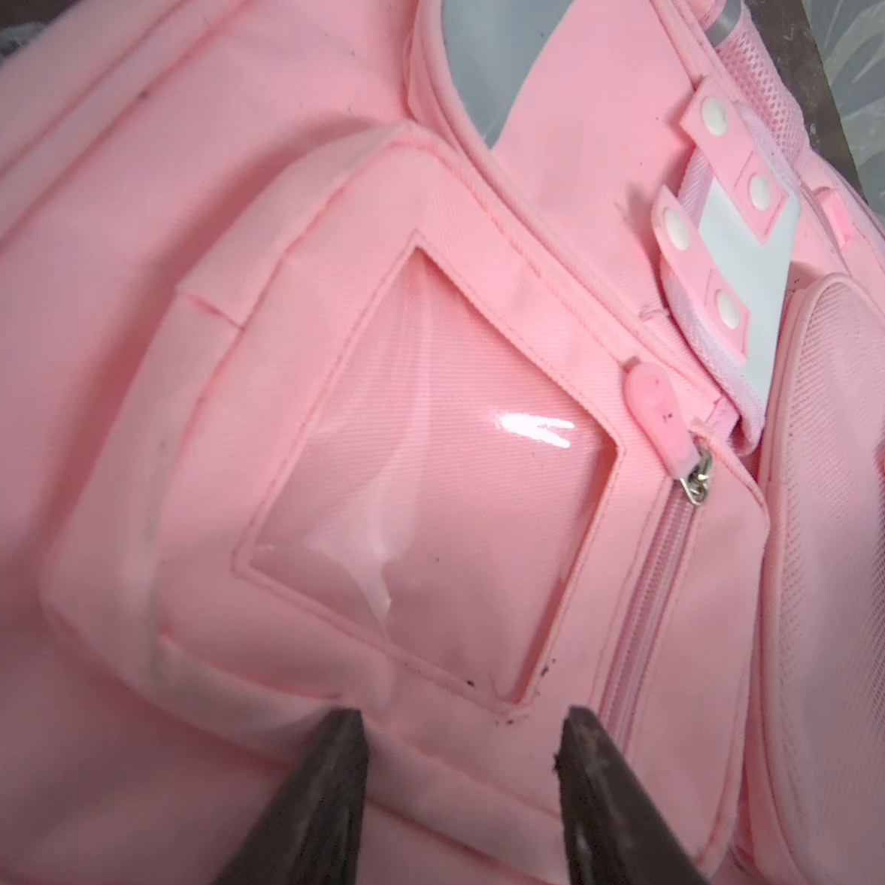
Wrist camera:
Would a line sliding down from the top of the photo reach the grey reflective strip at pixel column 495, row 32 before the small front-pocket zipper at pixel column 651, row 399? yes
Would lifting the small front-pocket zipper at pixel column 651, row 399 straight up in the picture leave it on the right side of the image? yes
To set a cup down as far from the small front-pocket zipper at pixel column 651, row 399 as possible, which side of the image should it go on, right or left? left
